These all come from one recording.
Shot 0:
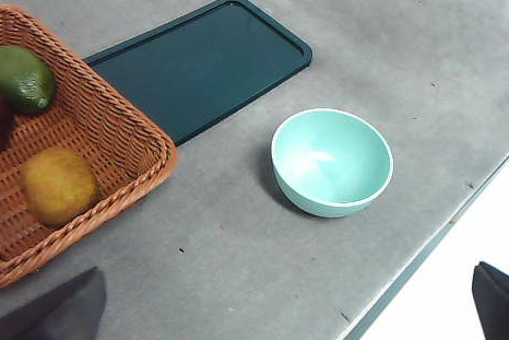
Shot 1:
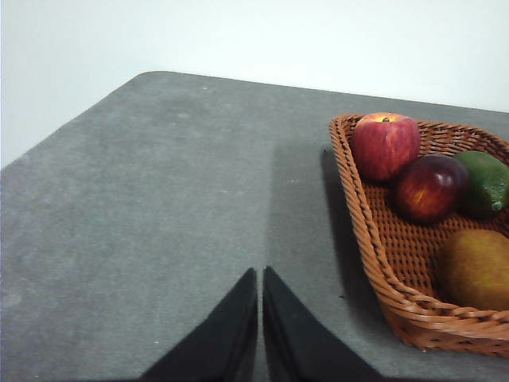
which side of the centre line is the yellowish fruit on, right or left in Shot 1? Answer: right
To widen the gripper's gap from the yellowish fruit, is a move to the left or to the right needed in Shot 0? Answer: right
